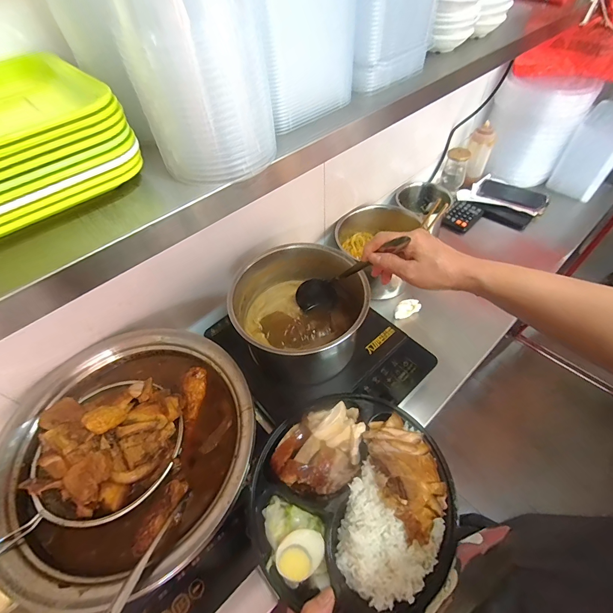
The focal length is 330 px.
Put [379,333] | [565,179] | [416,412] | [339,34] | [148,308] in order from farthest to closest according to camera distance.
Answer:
1. [416,412]
2. [565,179]
3. [379,333]
4. [148,308]
5. [339,34]

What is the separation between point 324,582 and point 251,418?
0.588 ft

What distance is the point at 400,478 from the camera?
0.33m

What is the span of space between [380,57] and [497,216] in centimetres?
76.1

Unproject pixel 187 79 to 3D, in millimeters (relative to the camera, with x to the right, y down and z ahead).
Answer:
(-79, -151, 223)

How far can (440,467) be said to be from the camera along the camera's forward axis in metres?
0.34

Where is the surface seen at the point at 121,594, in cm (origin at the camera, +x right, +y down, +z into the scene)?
(-17.1, 26.6, 30.9)

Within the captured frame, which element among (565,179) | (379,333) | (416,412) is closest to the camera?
(379,333)

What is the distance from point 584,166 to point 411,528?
1.10m

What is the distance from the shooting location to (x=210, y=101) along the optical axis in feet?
0.77

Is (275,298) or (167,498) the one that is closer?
(167,498)

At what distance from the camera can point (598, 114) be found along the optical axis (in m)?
0.93

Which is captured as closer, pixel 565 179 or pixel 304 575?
pixel 304 575

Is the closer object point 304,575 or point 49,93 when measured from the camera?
point 49,93

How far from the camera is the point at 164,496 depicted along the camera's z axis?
38.9 cm

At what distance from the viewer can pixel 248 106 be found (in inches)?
9.80

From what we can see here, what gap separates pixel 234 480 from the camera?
1.234 feet

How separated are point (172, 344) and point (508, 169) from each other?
1.08 metres

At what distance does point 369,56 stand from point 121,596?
0.56 metres

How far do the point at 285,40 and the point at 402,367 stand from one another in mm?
483

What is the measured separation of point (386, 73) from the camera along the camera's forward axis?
1.157 feet

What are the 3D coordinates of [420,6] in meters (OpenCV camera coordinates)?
(0.112, -0.297, 0.331)

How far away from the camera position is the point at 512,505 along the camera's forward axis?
1.29 m
